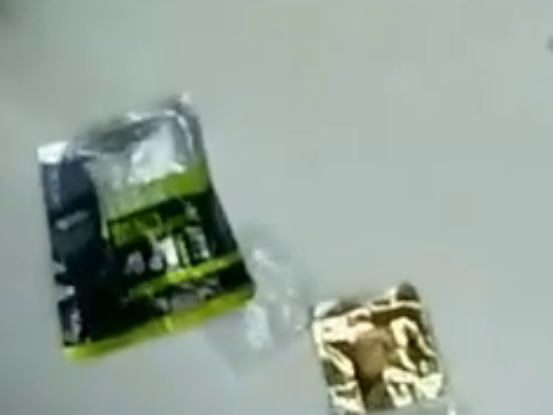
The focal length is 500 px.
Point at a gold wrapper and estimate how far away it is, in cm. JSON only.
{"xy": [376, 343], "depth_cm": 25.8}
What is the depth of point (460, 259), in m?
0.274
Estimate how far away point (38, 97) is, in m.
0.349
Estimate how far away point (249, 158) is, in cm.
30.9
